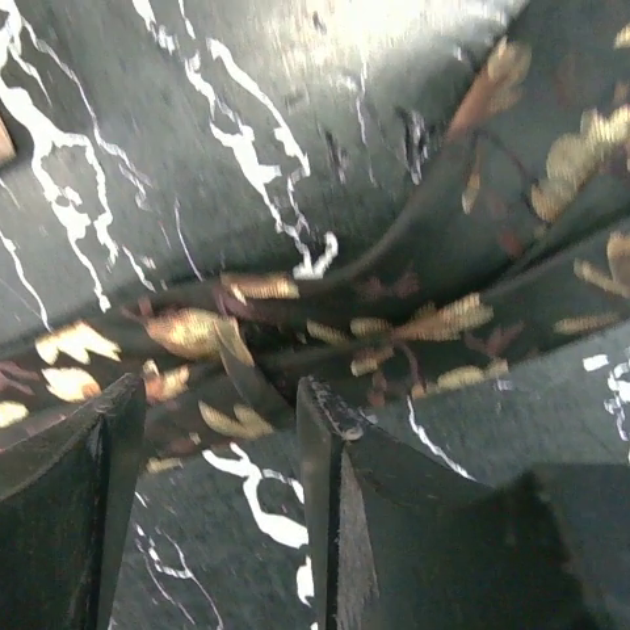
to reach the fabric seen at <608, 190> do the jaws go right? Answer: yes
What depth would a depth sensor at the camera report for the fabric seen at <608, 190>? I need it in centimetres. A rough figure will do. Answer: 14 cm
